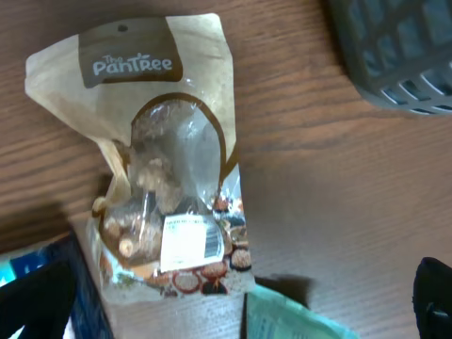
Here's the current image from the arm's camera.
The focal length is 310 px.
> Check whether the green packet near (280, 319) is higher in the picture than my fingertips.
No.
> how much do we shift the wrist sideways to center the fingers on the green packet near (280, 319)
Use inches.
Roughly 1.8 inches right for the green packet near (280, 319).
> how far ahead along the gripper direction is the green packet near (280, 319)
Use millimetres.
Roughly 86 millimetres ahead of the tips.
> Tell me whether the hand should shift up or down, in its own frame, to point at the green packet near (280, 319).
To aim directly at the green packet near (280, 319), the end effector must shift, in its own frame, down.
